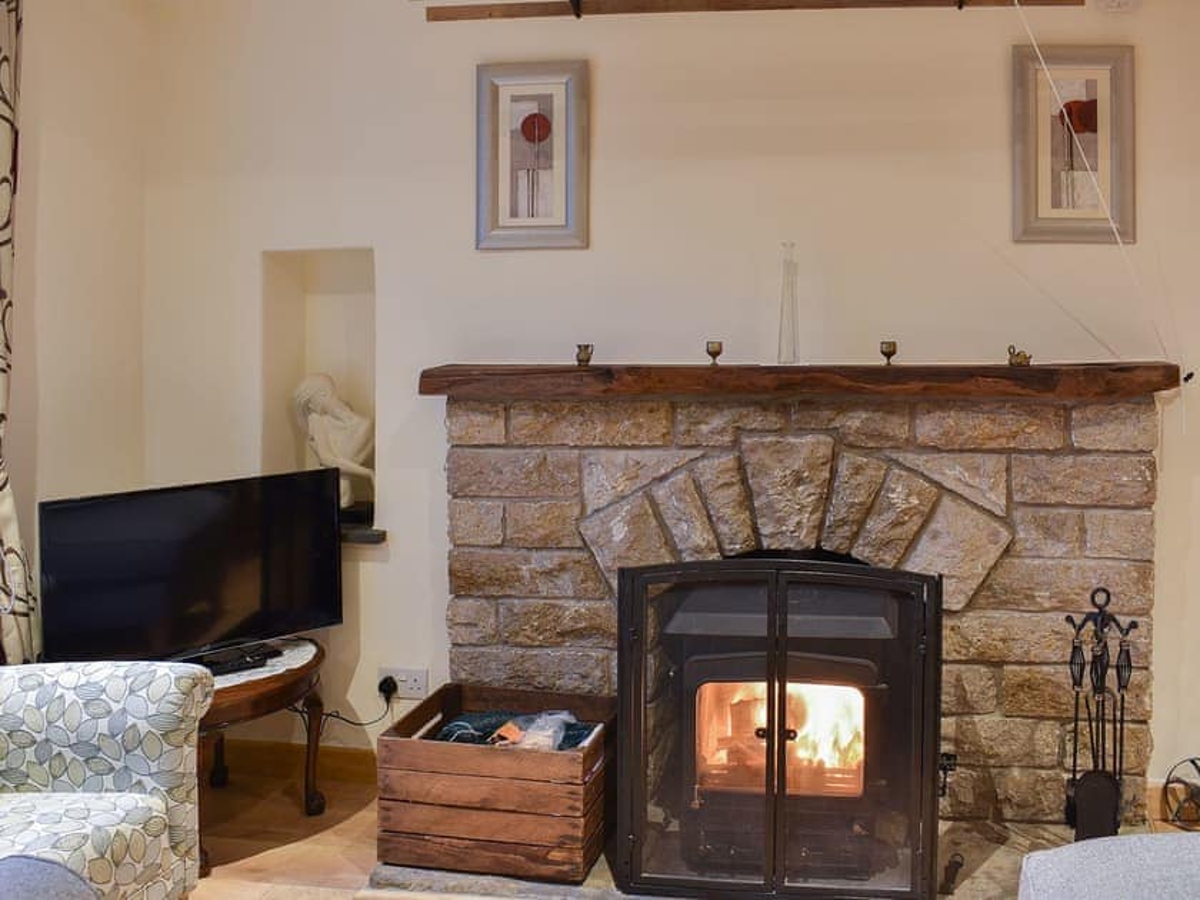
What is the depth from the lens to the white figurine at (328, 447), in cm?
329.5
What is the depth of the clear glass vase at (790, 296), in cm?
297.1
